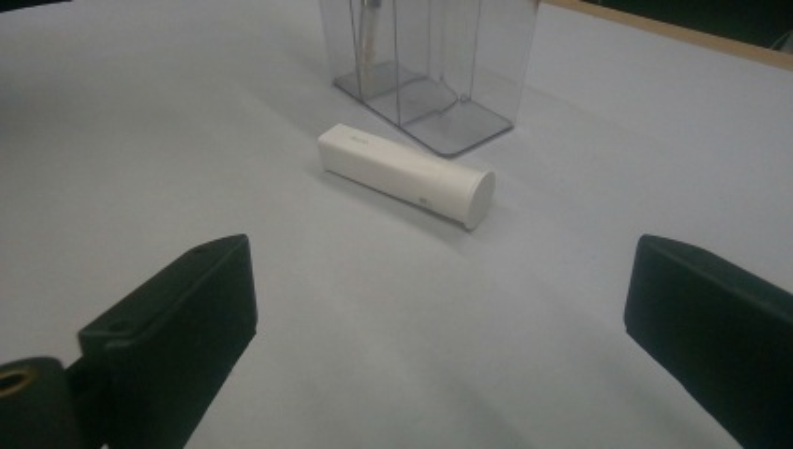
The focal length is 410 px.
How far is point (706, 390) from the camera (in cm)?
7.1
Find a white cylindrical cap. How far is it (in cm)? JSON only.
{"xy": [406, 173], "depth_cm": 18.2}
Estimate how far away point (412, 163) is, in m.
0.18
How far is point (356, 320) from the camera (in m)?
0.15
